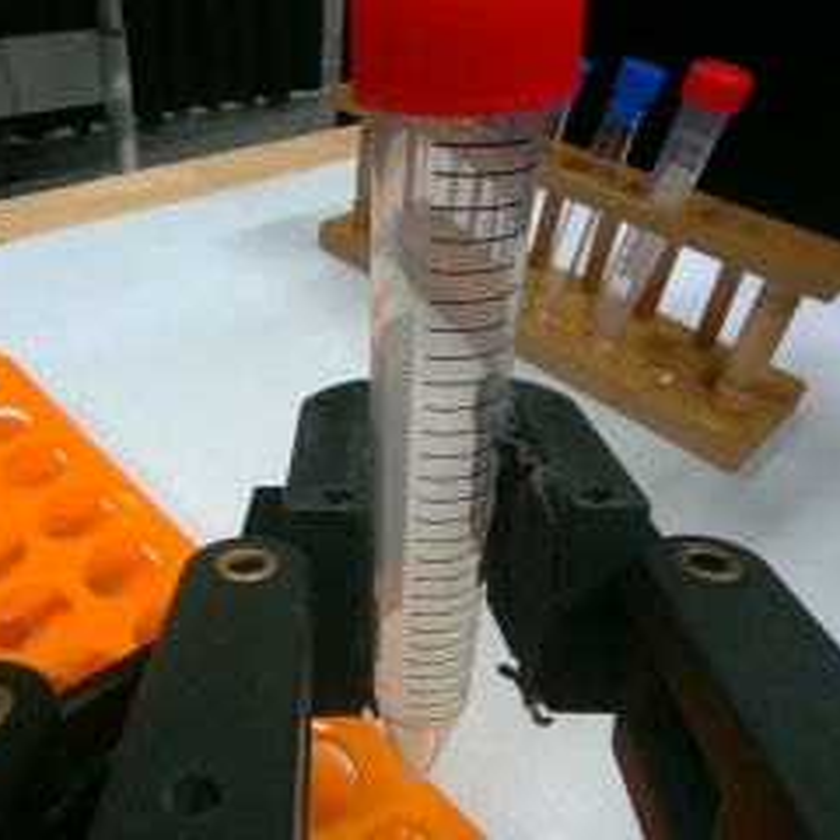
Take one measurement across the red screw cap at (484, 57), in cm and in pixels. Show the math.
True size ≈ 1.9 cm
Opposite edges: (355, 57), (575, 57)
Size in pixels = 575 - 355 = 220 px
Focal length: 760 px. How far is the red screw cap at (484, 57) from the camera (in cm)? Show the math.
Distance from the camera = focal length · true size / size in pixels = 760 · 1.9 / 220 = 6.6 cm
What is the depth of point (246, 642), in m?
0.061
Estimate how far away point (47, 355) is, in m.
0.321
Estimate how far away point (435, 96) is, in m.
0.064
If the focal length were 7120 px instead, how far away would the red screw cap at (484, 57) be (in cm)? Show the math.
Distance from the camera = focal length · true size / size in pixels = 7120 · 1.9 / 220 = 61.5 cm
